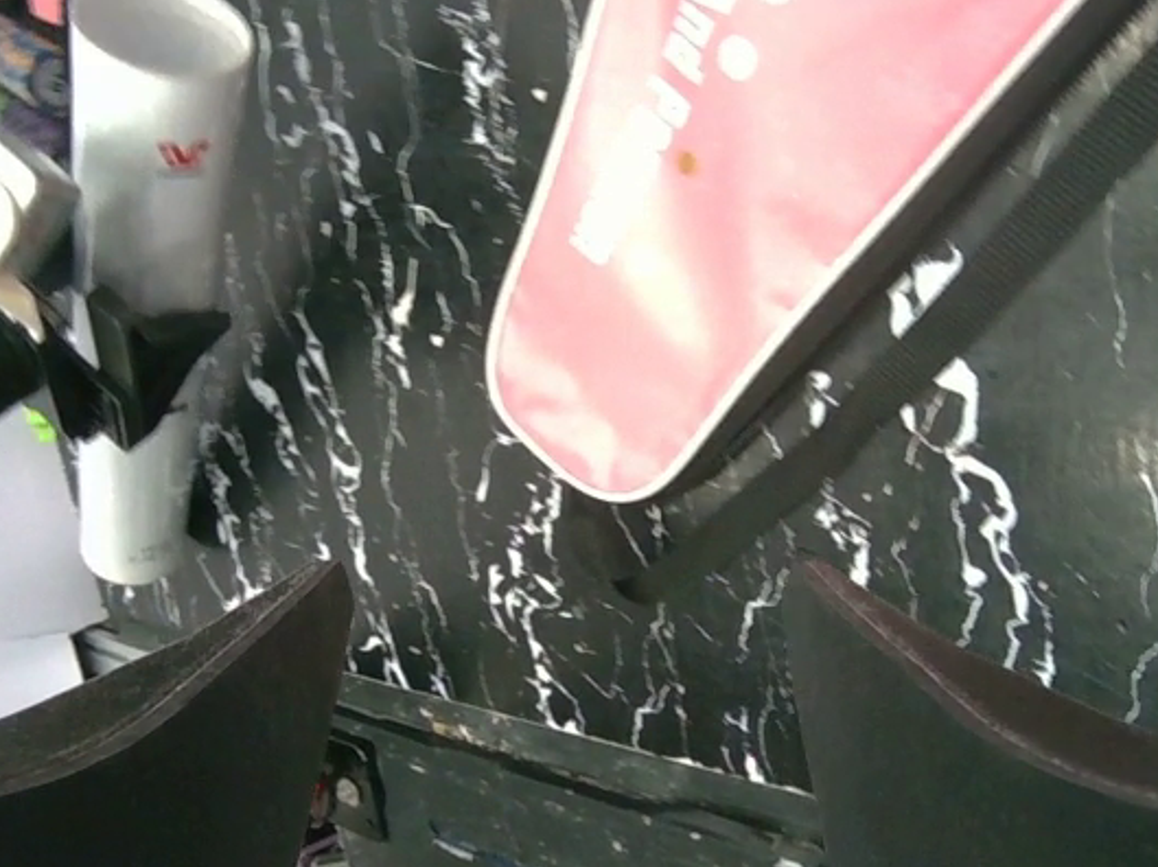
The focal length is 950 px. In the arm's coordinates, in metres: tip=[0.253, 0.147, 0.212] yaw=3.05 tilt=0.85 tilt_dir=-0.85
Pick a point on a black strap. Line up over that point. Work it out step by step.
Black strap: at (782, 489)
Spot straight below the gripper: (978, 372)
Error right in the image: about -0.064 m
Error up in the image: about -0.054 m
Image right, in the arm's axes = (cos(yaw), sin(yaw)) = (cos(3.05), sin(3.05)) = (-0.996, 0.091)
Image up, in the arm's axes = (-sin(yaw), cos(yaw)) = (-0.091, -0.996)
Move = error right * image right + error up * image up = -0.064 * (-0.996, 0.091) + (-0.054) * (-0.091, -0.996) = (0.069, 0.048) m
New position = tip + move = (0.253, 0.147) + (0.069, 0.048) = (0.322, 0.195) m
Length of the move = sqrt(0.069^2 + 0.048^2) = 0.084 m
Already lined up (within 0.02 m)? 0.084 >= 0.02, so no
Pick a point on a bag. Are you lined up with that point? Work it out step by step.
Bag: at (745, 198)
Spot straight below the gripper: (978, 372)
Error right in the image: about -0.076 m
Error up in the image: about 0.050 m
Image right, in the arm's axes = (cos(yaw), sin(yaw)) = (cos(3.05), sin(3.05)) = (-0.996, 0.091)
Image up, in the arm's axes = (-sin(yaw), cos(yaw)) = (-0.091, -0.996)
Move = error right * image right + error up * image up = -0.076 * (-0.996, 0.091) + 0.050 * (-0.091, -0.996) = (0.071, -0.057) m
New position = tip + move = (0.253, 0.147) + (0.071, -0.057) = (0.324, 0.090) m
Length of the move = sqrt(0.071^2 + (-0.057)^2) = 0.091 m
Lined up (within 0.02 m)? 0.091 >= 0.02, so no
